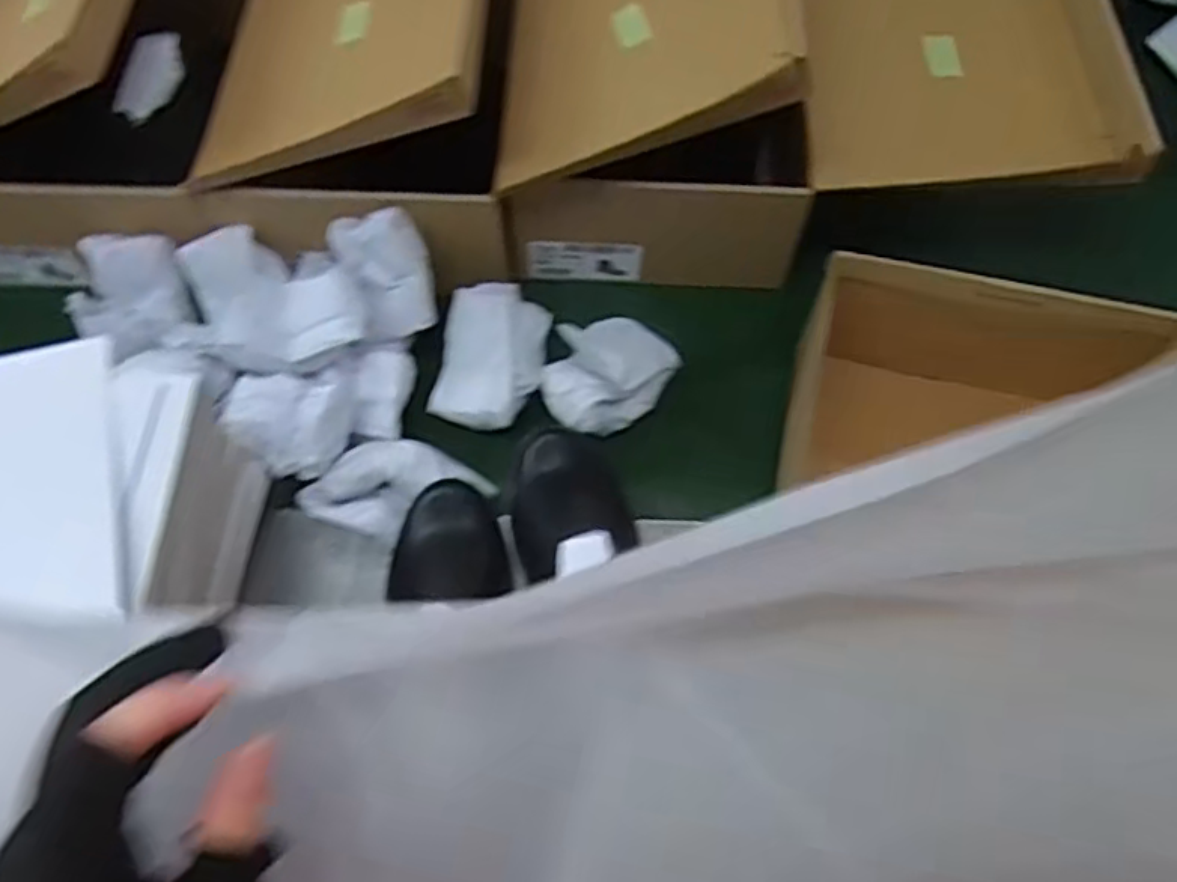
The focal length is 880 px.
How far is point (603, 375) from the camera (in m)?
0.713
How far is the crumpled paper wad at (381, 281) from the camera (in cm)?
72.3
